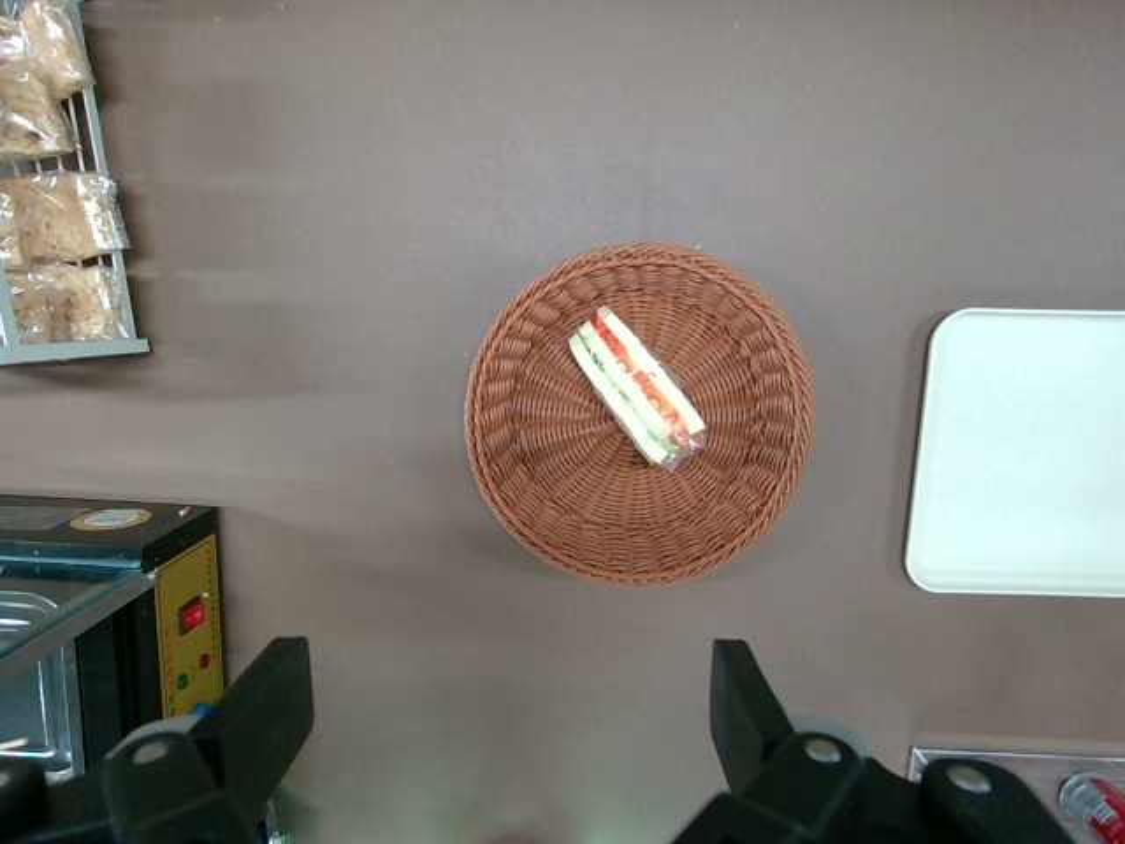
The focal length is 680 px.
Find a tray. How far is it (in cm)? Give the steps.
Position in the image: (1016, 510)
Edge pixels: (1014, 594), (1021, 311)
Span in the image = sqrt((1021 - 1014)^2 + (594 - 311)^2) = 283 px
Physical span ≈ 26.6 cm
Depth = focal length * physical span / span in the image = 680 * 26.6 / 283 = 63.9 cm
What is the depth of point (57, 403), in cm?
64.5
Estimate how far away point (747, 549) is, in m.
0.650
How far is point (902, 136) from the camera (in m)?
0.579
